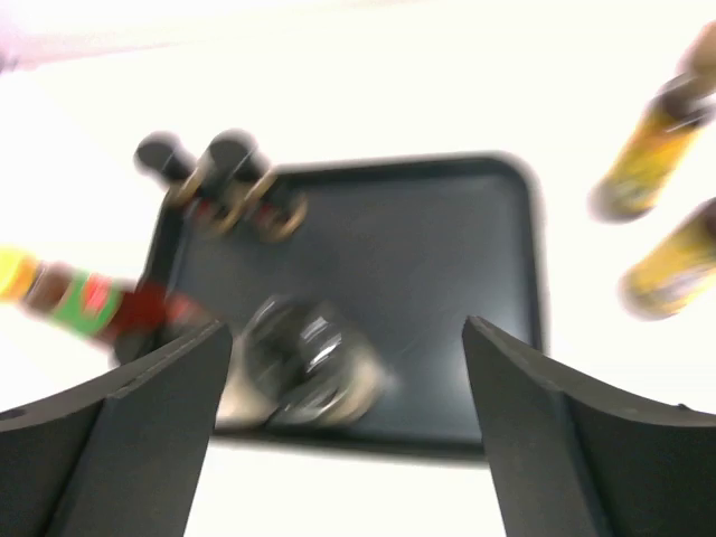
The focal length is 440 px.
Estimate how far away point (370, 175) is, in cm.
39.4
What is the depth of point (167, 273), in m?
0.413
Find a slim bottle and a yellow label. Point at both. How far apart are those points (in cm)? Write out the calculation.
Slim bottle: pixel (101, 308), depth ≈ 25.3 cm
Yellow label: pixel (660, 142), depth ≈ 26.2 cm
Difference in the image plane ≈ 34.6 cm
Depth difference = 26.2 - 25.3 = 0.9 cm
Distance = √(difference in the image plane² + depth difference²) = √(34.6² + 0.9²) = 34.6 cm
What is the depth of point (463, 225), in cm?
37.0
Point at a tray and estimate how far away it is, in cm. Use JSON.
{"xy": [416, 246], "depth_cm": 37.2}
